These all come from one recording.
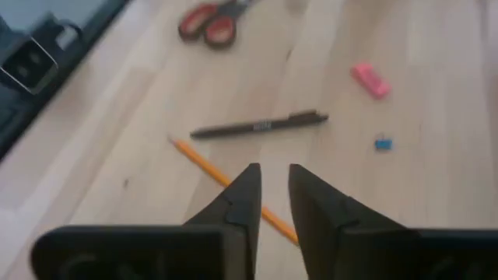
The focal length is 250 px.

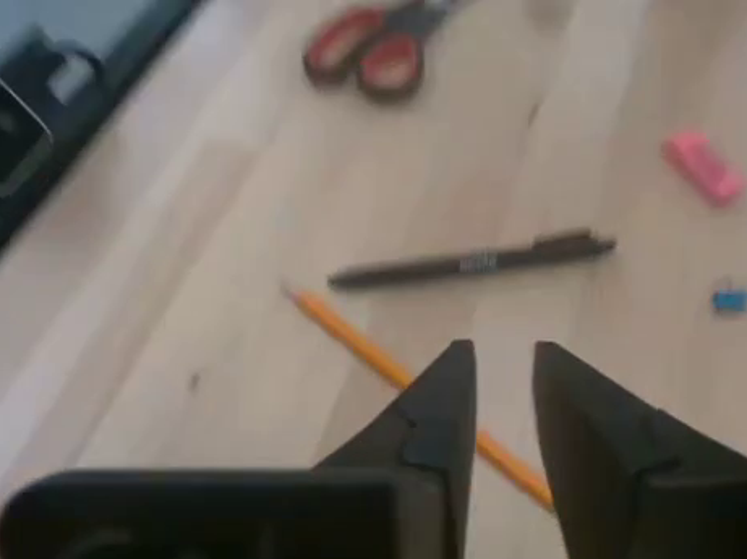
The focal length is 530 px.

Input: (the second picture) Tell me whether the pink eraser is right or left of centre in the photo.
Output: right
